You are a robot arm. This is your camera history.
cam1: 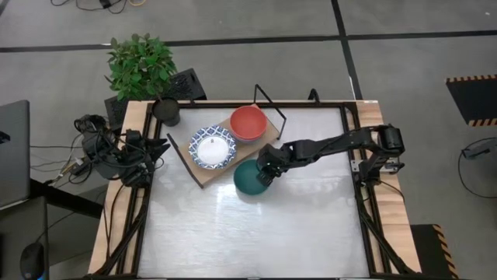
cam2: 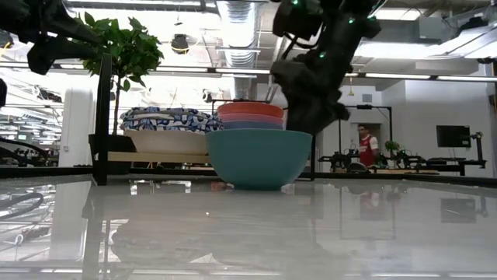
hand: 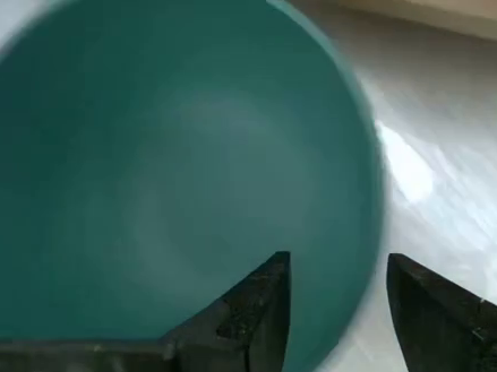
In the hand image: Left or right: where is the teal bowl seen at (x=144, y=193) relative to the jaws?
left

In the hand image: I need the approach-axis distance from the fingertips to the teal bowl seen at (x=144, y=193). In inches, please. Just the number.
2.8

